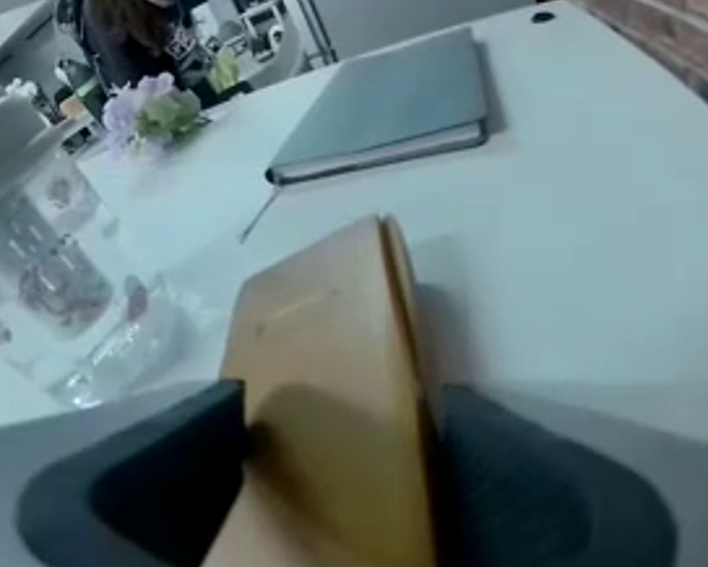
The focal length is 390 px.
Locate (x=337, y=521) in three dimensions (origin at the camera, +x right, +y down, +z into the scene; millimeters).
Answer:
(-4, 59, 94)

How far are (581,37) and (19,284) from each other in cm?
41.0

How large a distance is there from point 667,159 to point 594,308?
9.3cm

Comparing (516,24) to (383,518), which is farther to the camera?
(516,24)

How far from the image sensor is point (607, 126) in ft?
0.598

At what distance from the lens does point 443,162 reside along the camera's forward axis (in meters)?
0.217

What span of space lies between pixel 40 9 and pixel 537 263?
5817 millimetres

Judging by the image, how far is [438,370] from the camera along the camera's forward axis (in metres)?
0.140

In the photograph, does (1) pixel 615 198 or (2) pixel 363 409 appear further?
(1) pixel 615 198

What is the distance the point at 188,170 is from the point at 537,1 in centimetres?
86.2

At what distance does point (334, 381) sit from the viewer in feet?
0.373

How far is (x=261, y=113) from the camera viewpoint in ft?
1.387

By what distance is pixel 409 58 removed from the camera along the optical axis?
32.9 centimetres

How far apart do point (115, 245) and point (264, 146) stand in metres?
0.204

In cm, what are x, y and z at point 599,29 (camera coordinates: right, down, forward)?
(21.8, -20.8, 26.1)

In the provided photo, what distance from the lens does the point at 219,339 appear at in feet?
0.620

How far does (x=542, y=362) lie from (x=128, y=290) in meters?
0.175

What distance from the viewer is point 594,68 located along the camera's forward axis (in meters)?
0.223

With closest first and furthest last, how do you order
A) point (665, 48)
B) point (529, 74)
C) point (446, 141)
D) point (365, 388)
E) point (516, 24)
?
point (365, 388), point (446, 141), point (529, 74), point (516, 24), point (665, 48)

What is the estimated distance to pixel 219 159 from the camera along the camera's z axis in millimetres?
362

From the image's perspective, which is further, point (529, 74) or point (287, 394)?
point (529, 74)

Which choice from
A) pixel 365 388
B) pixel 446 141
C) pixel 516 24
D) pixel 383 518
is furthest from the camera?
pixel 516 24

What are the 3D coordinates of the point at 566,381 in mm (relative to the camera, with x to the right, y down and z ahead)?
(66, 33, 119)
